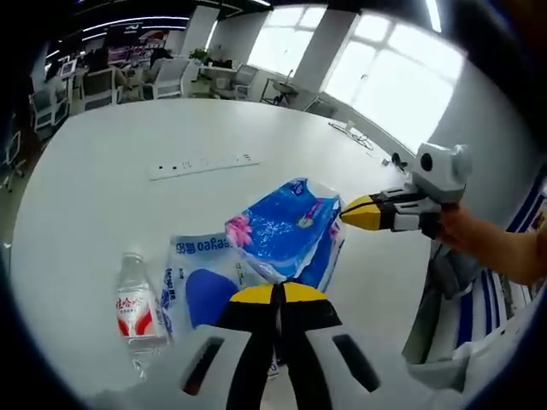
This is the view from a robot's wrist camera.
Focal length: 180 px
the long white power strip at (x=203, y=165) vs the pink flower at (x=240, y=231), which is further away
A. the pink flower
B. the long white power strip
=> B.
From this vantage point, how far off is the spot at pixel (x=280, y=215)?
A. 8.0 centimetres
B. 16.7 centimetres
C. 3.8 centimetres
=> B.
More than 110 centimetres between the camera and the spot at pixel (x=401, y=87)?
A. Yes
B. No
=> A.
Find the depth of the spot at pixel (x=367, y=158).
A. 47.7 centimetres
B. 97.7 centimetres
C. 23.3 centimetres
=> B.
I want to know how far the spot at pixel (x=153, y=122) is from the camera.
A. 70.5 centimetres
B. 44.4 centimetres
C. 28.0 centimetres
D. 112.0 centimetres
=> B.
